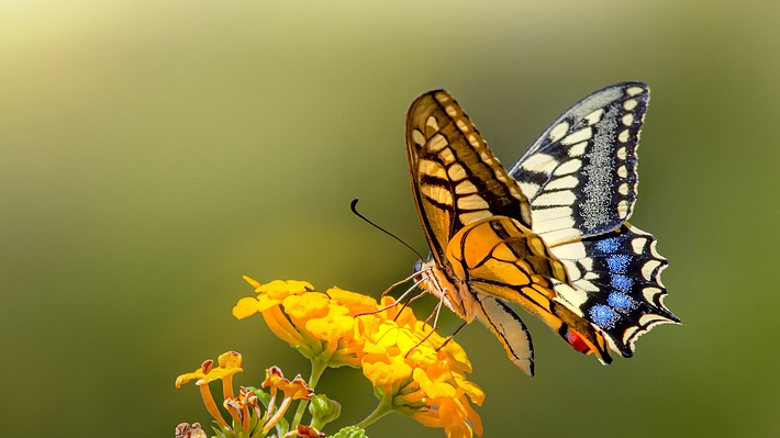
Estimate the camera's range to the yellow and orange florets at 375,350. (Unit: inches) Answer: 8.1 in
